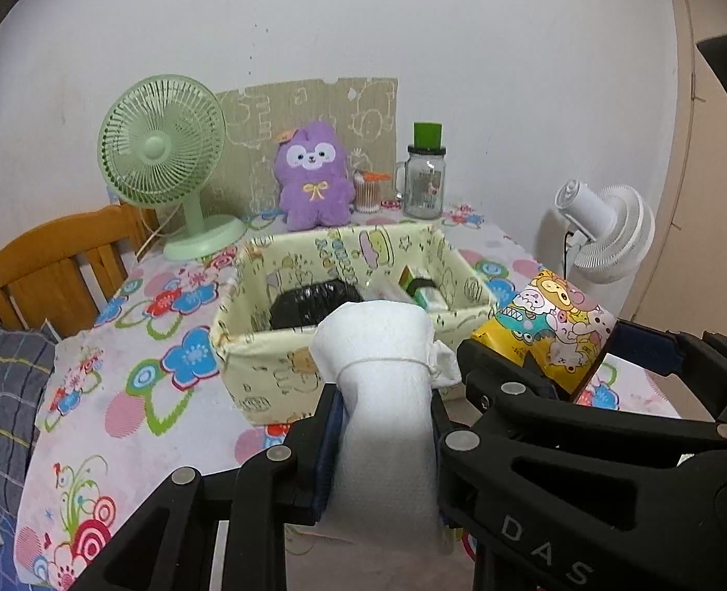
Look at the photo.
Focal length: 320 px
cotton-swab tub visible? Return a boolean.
true

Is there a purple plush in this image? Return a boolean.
true

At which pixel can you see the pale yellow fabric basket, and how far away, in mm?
(272,364), 191 millimetres

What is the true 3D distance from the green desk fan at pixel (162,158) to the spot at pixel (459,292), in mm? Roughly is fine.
437 millimetres

